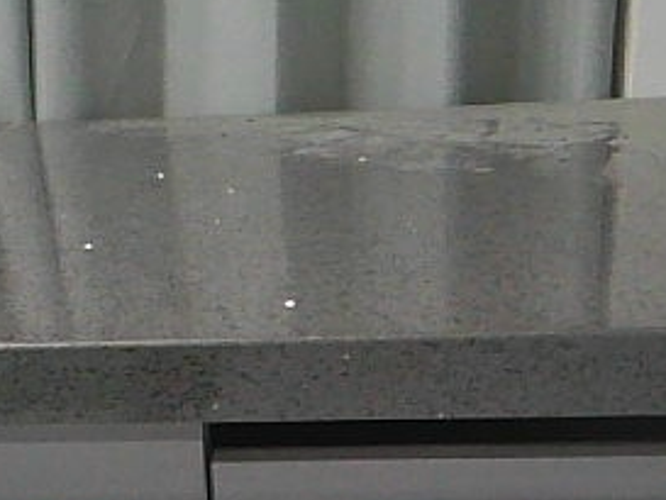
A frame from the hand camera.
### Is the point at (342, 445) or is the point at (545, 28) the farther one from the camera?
The point at (545, 28)

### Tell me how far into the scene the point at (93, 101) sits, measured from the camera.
44.8 inches

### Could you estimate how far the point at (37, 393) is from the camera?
20.7 inches

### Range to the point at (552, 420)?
22.1 inches

